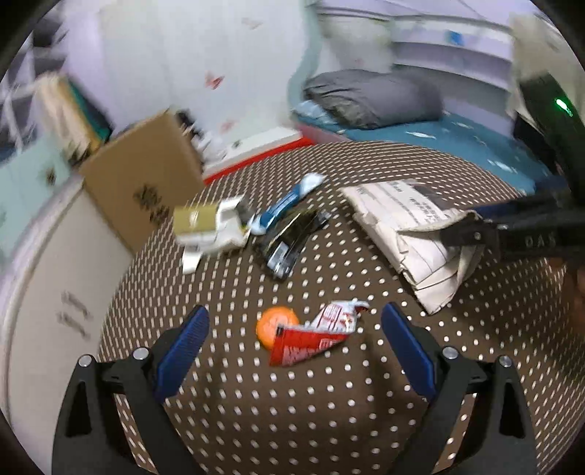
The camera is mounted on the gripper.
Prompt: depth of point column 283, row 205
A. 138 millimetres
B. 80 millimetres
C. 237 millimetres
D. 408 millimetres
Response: C. 237 millimetres

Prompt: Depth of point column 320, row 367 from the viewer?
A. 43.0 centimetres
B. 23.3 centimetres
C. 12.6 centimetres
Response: C. 12.6 centimetres

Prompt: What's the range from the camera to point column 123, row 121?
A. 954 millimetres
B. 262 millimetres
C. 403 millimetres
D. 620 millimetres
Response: A. 954 millimetres

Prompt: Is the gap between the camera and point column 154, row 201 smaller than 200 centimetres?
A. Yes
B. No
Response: A. Yes

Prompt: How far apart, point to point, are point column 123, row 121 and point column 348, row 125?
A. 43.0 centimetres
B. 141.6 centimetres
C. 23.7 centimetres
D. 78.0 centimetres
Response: B. 141.6 centimetres

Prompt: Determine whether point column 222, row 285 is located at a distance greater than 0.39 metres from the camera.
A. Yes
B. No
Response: B. No

